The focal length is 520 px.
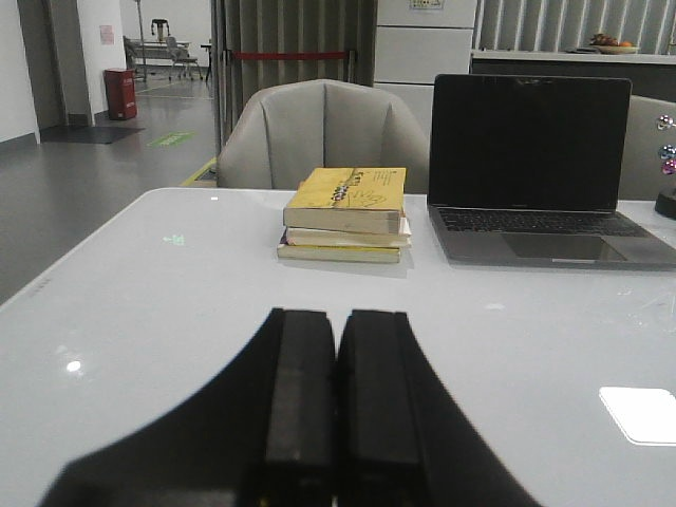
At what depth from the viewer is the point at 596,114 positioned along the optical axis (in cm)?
80.5

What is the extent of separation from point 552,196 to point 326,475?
2.750 ft

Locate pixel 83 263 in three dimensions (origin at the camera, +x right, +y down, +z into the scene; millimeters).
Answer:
(-308, 41, 630)

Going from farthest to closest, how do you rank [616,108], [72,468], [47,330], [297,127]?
[297,127]
[616,108]
[47,330]
[72,468]

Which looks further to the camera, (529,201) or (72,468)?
(529,201)

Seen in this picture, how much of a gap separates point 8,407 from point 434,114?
2.147ft

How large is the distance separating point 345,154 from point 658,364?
85.3 centimetres

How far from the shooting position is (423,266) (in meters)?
0.64

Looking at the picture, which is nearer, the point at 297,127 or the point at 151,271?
the point at 151,271

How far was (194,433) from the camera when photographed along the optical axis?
0.07 m

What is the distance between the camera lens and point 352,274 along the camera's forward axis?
616 millimetres

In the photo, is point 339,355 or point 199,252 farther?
point 199,252

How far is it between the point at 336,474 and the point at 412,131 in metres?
1.14

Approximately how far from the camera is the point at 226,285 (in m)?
0.58

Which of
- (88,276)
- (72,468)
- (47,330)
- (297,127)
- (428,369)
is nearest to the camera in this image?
(72,468)

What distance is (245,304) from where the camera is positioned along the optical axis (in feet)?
1.78

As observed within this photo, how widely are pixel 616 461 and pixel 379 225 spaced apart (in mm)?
350

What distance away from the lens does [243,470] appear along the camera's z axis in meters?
0.07

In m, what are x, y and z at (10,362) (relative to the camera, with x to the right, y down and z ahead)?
(-0.279, 0.113, 0.443)

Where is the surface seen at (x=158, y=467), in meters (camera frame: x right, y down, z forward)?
(-0.022, 0.029, 0.063)

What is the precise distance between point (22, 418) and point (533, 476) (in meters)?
0.36

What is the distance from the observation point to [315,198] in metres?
0.68

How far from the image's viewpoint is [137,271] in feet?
2.01
